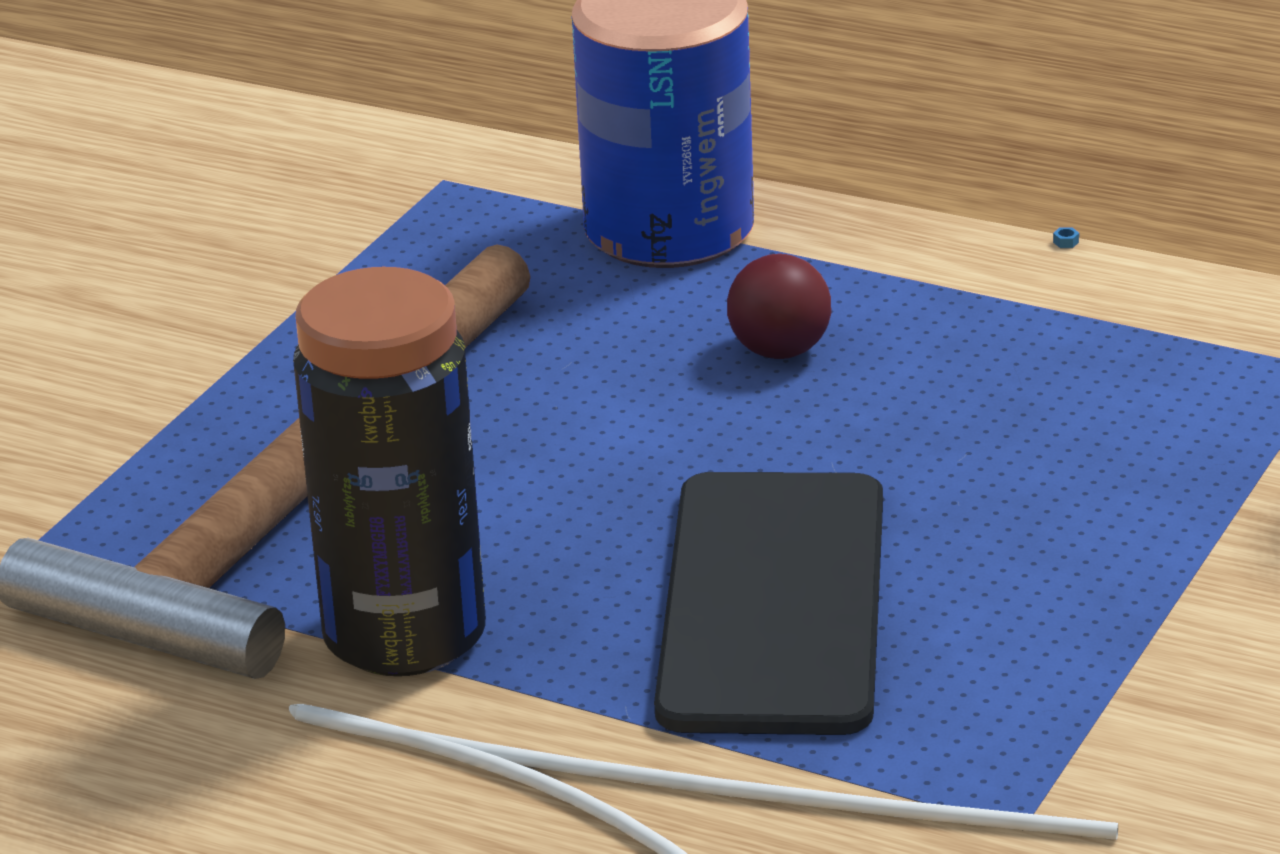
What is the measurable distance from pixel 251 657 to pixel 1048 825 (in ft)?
0.972

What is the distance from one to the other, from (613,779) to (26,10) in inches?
95.61

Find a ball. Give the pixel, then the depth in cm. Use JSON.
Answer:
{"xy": [779, 306], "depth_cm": 153.8}

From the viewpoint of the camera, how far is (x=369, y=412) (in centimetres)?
132.1

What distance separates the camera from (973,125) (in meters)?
3.353

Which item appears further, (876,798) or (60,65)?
(60,65)

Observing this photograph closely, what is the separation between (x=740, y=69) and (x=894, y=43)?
6.283 ft

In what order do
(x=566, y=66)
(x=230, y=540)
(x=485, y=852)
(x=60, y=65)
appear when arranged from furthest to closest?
(x=566, y=66) > (x=60, y=65) > (x=230, y=540) > (x=485, y=852)

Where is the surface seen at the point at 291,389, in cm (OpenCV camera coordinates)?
(-14.2, -1.5, 156.2)

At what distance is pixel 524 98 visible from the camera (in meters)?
3.434

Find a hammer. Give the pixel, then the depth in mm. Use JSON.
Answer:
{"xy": [216, 537], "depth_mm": 1431}

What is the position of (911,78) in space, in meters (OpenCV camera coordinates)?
(0.244, -0.313, 3.435)

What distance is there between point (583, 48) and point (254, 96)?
0.249 meters

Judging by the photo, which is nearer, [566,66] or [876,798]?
[876,798]

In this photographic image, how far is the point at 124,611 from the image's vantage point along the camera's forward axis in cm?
139.7

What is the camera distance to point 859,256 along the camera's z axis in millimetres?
1636

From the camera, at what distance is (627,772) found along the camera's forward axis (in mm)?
1327

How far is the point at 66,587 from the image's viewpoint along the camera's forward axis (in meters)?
1.408

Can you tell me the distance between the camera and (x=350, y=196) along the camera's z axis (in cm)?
170.1
